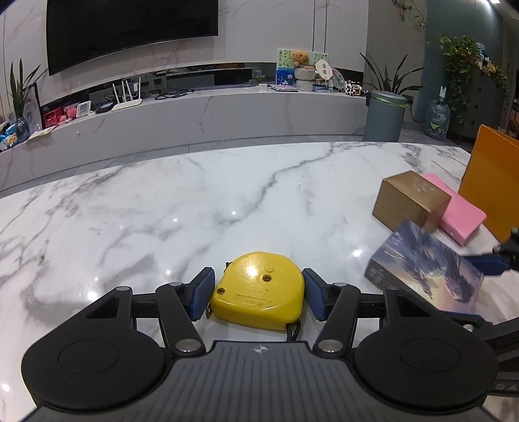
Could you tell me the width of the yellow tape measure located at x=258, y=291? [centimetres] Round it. 5 centimetres
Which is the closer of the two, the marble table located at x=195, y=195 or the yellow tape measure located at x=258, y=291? The yellow tape measure
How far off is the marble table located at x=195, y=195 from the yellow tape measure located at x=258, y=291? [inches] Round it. 6 inches
